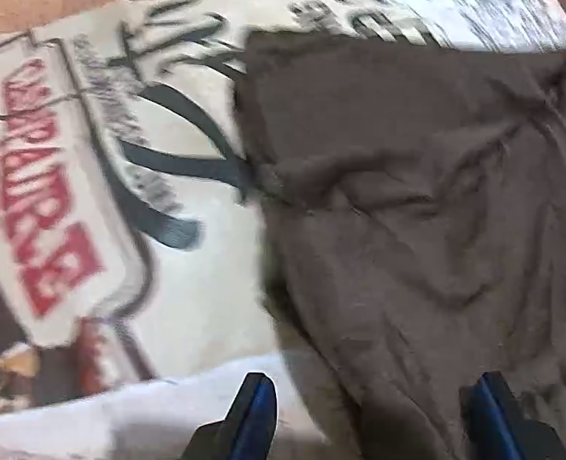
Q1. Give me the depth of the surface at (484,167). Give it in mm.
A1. The camera is 199 mm from the surface at (484,167).

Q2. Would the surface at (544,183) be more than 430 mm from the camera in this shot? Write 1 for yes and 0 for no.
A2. 0

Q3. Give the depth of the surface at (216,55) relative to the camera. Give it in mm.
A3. The camera is 275 mm from the surface at (216,55).

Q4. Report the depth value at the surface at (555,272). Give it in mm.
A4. Somewhere near 179 mm.

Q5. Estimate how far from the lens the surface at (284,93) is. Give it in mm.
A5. About 220 mm from the camera.

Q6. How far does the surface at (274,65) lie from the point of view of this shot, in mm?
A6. The camera is 230 mm from the surface at (274,65).

